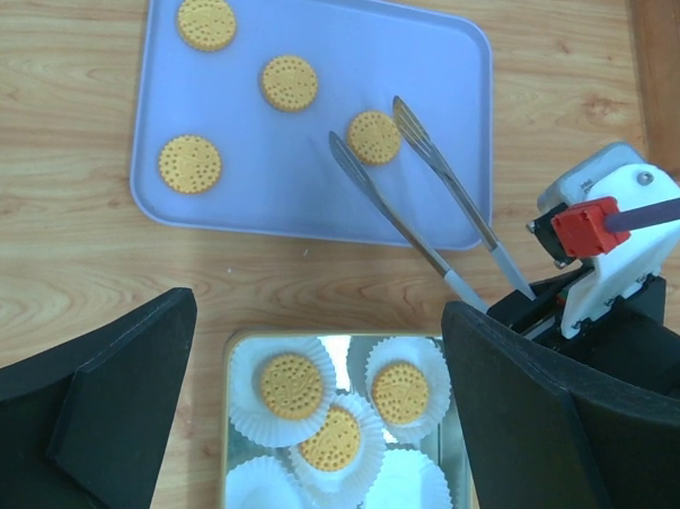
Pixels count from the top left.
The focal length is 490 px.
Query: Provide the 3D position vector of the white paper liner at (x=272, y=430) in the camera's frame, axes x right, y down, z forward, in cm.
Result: [-3.4, 13.7, 35.4]
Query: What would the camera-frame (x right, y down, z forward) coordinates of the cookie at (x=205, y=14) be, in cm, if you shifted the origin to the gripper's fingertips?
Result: [-9.3, -20.8, 25.0]
